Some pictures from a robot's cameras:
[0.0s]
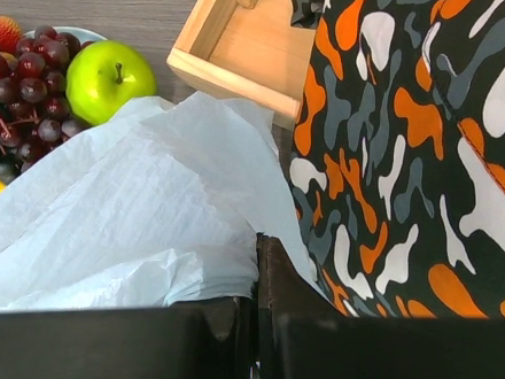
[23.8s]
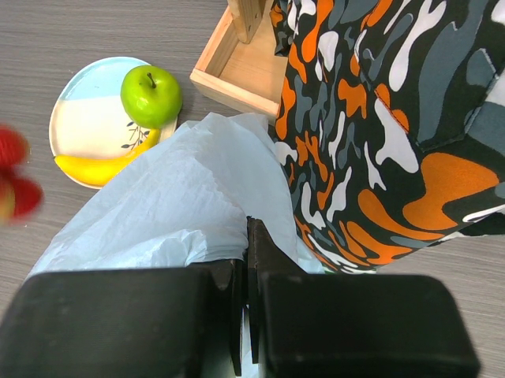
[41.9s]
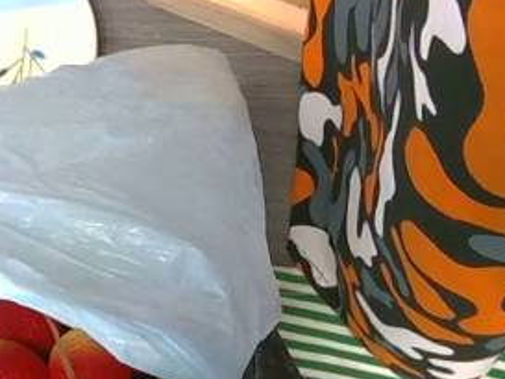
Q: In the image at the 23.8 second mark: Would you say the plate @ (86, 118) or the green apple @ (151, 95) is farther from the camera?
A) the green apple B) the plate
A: B
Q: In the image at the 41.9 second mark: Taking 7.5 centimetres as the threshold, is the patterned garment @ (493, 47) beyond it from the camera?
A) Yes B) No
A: A
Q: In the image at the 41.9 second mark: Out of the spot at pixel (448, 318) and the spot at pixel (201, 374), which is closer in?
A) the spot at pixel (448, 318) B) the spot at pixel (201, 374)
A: B
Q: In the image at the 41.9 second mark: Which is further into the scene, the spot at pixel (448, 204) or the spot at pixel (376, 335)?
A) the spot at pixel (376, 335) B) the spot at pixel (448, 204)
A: A
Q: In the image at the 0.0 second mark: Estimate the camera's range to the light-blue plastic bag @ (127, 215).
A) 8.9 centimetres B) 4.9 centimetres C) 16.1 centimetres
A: C
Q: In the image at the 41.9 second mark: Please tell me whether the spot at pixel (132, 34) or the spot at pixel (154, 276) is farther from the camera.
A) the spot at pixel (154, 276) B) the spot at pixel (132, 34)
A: B
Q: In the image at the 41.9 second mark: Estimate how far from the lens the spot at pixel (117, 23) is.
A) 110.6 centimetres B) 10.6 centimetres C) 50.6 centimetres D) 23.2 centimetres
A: C
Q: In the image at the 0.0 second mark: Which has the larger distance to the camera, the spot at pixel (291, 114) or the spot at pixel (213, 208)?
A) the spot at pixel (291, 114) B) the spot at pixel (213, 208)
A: A
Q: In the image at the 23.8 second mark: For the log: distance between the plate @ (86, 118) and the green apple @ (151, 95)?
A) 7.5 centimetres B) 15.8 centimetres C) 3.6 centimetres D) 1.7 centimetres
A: B
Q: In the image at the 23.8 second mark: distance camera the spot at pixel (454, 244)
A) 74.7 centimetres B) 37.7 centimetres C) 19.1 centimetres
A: B
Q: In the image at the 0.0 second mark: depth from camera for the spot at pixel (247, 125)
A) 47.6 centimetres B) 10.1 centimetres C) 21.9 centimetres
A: C
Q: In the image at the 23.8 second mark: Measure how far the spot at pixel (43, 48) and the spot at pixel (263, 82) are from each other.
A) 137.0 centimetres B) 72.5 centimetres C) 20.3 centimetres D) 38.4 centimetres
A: D
